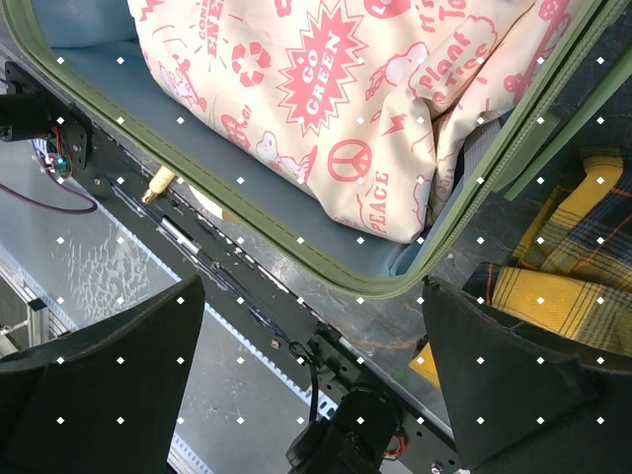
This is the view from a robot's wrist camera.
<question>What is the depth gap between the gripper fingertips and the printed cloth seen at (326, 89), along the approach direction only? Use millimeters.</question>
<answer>148 millimetres.</answer>
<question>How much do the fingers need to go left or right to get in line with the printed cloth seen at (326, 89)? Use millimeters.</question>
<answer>9 millimetres to the right.</answer>
